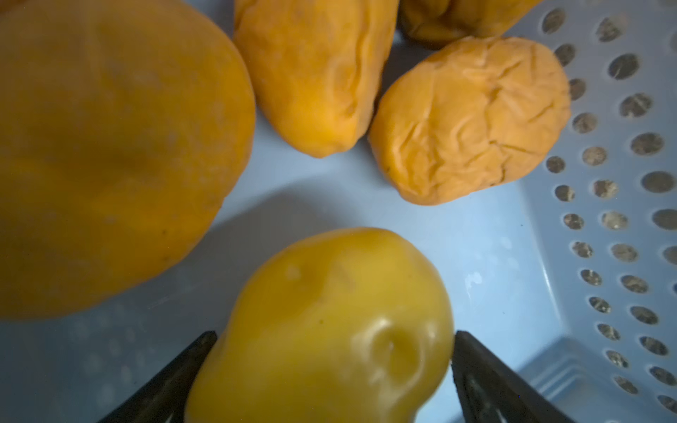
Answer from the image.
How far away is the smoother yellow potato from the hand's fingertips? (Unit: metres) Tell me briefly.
0.043 meters.
